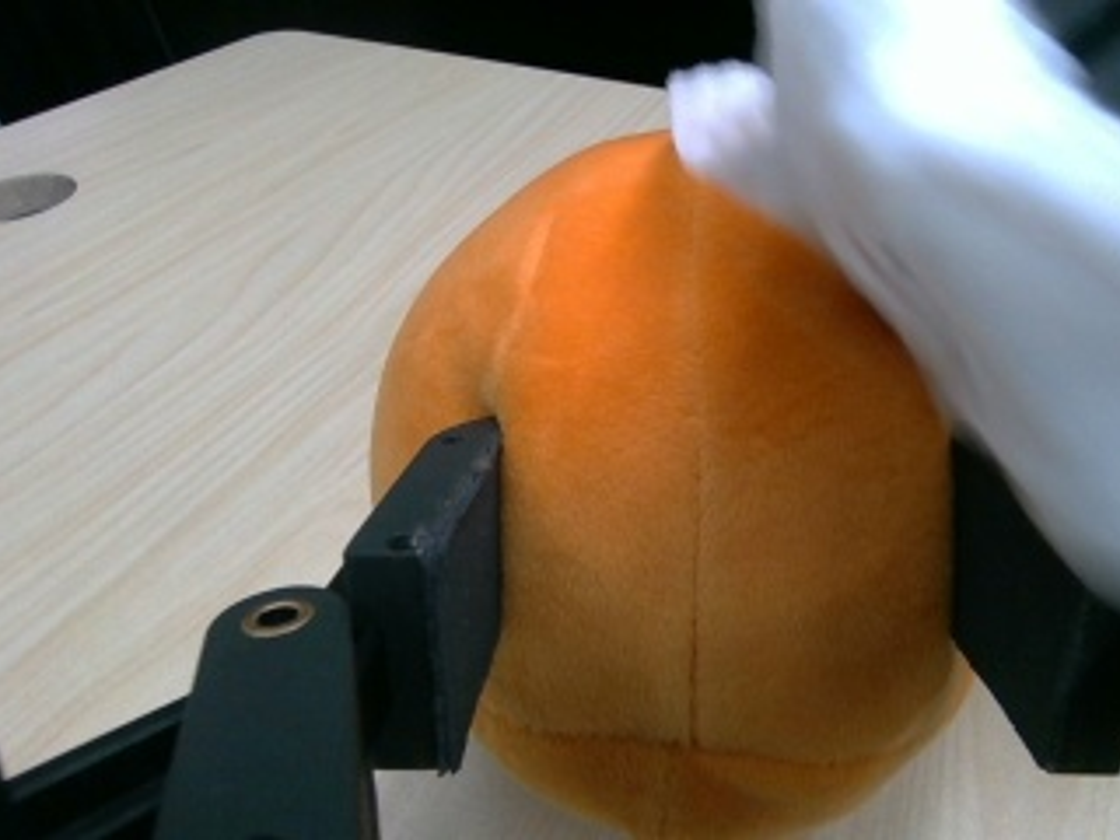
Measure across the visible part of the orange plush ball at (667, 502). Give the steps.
Actual size ~ 5.3 cm
Opposite edges: (506, 573), (926, 389)
Apparent size = sqrt((926 - 506)**2 + (573 - 389)**2) = 459 px
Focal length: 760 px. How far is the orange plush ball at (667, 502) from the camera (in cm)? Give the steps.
Distance from the camera = focal length * actual size / apparent size = 760 * 5.3 / 459 = 8.8 cm
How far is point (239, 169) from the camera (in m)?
0.37
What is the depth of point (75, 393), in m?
0.25
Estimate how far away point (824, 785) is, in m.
0.09
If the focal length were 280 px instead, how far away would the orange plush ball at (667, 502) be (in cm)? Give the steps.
Distance from the camera = focal length * actual size / apparent size = 280 * 5.3 / 459 = 3.2 cm
